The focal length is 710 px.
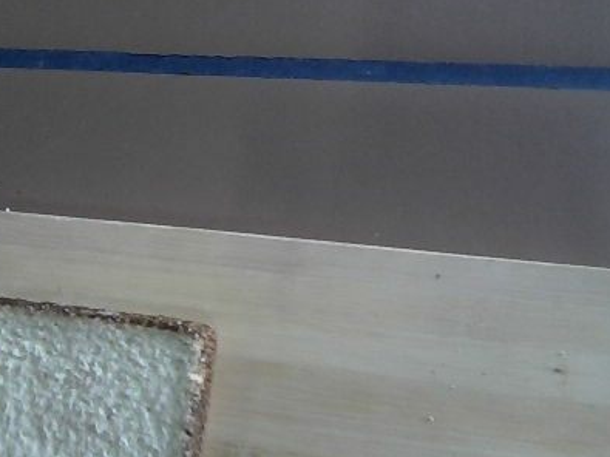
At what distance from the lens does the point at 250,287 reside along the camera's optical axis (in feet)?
1.060

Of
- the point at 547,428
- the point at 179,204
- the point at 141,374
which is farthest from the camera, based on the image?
the point at 179,204

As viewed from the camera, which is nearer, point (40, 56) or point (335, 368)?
point (335, 368)

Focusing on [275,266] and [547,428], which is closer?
[547,428]

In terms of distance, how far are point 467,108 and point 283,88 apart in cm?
8.6

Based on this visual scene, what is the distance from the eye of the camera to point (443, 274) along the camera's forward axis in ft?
1.013

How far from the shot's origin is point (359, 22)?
335 millimetres

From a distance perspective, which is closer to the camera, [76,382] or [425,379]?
[425,379]

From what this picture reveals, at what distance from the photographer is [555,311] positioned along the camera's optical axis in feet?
0.980

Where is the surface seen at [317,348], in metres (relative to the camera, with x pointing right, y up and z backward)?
(0.005, -0.053, -0.314)

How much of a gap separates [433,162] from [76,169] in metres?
0.175

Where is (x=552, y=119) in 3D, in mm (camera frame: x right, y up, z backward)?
(109, 48, -316)

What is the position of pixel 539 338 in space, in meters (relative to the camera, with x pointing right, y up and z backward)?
(0.098, -0.046, -0.298)

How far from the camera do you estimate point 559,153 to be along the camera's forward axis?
0.314m

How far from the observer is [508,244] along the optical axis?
31.4 centimetres

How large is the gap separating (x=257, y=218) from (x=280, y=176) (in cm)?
2.2

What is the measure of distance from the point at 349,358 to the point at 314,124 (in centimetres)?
10.9

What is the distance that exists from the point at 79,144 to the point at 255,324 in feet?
0.425

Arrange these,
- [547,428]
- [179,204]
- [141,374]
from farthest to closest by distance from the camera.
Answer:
[179,204] > [141,374] > [547,428]

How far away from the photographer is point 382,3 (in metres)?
0.334

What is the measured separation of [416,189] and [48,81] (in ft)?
0.633

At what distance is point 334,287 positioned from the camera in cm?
31.6

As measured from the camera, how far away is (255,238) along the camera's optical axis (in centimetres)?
32.6
